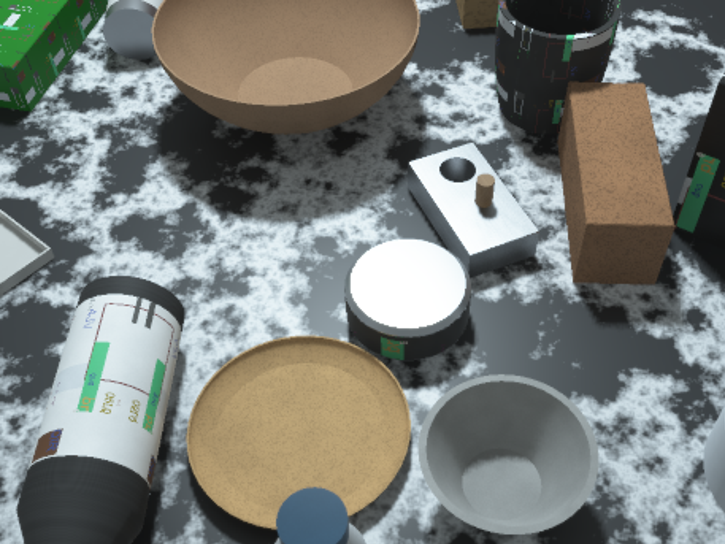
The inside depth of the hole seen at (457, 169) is 1.0 inches.
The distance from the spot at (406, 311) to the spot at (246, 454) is 5.3 inches.
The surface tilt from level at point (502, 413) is 61°.
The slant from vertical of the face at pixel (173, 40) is 28°.
